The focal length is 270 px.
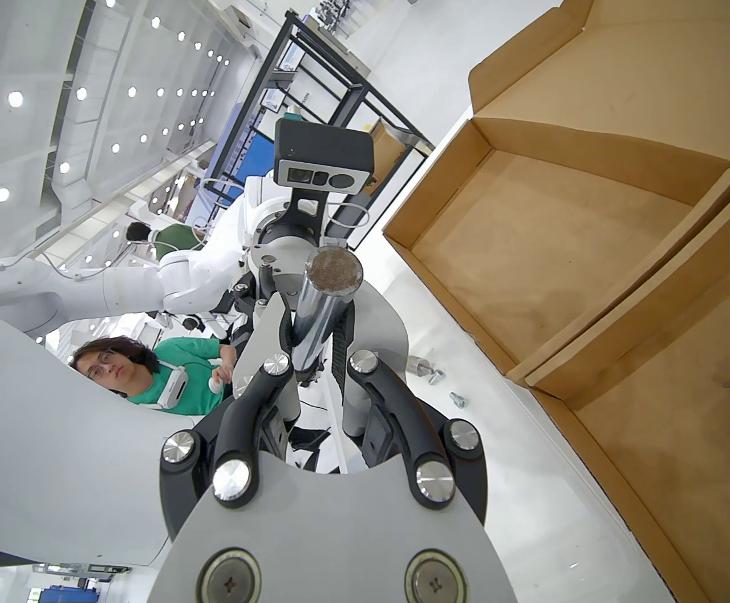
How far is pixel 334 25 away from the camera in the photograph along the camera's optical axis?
3.480 m

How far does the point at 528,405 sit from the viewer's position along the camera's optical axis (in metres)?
0.268

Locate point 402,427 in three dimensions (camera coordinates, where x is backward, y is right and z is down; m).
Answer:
(-0.073, 0.011, 0.036)

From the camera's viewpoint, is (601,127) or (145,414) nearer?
(601,127)

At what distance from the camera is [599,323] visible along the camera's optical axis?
0.629 feet

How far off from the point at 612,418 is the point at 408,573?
0.830 ft

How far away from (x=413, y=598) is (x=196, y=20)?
6.092 meters

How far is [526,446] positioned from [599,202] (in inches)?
10.14

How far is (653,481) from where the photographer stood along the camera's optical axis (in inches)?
6.93

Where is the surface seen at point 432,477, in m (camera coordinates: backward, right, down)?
(-0.060, 0.015, 0.041)

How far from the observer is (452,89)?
1923mm

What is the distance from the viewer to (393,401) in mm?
79

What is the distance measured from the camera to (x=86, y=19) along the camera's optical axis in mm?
2395

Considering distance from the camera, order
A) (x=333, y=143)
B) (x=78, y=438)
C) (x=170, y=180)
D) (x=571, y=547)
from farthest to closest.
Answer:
1. (x=170, y=180)
2. (x=78, y=438)
3. (x=571, y=547)
4. (x=333, y=143)

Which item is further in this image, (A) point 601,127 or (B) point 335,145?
(A) point 601,127

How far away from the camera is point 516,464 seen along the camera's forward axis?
10.10 inches

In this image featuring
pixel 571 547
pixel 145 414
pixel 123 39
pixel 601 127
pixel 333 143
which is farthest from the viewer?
pixel 123 39

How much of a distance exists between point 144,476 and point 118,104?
5.168 m

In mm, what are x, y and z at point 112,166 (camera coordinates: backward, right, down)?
(-3912, -3781, -1918)

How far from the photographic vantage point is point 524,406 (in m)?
0.270

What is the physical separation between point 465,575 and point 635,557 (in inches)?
9.90

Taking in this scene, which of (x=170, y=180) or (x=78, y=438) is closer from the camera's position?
(x=78, y=438)

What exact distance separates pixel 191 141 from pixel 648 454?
6.420 m
